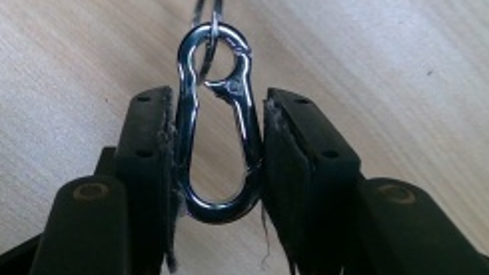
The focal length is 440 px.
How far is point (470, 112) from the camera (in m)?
0.153
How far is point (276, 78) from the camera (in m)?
0.147
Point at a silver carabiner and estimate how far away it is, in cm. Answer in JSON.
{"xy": [232, 88], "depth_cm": 11.2}
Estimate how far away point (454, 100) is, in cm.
15.2
